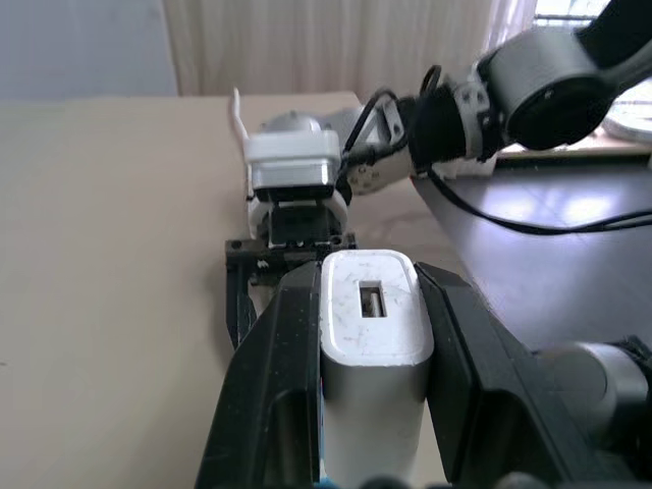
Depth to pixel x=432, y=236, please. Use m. 0.38 meters
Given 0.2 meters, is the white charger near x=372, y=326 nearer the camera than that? yes
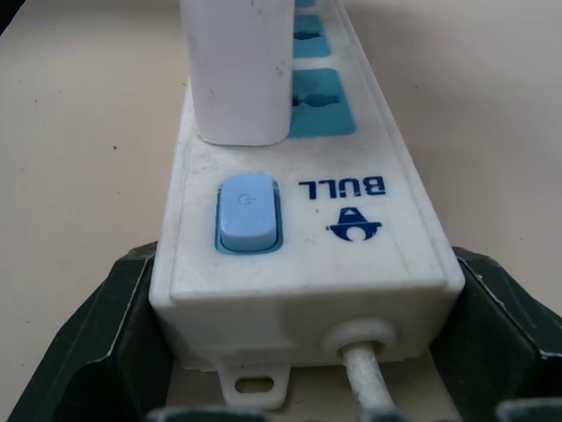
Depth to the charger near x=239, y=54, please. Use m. 0.08 meters
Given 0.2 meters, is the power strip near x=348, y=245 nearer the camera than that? yes
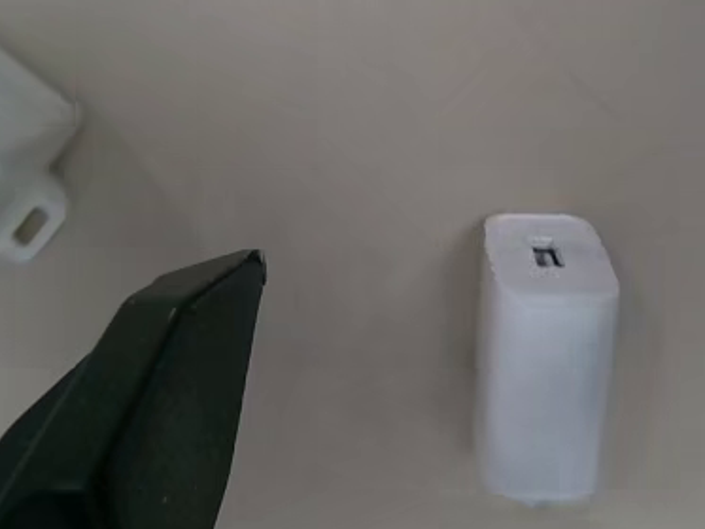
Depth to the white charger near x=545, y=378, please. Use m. 0.11 meters
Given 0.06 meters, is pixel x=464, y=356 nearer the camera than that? no
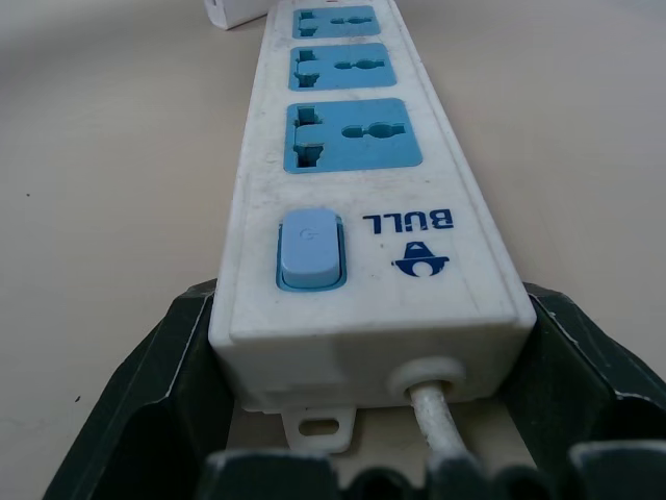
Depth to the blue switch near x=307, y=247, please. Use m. 0.07 meters
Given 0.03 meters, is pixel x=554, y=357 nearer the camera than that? no
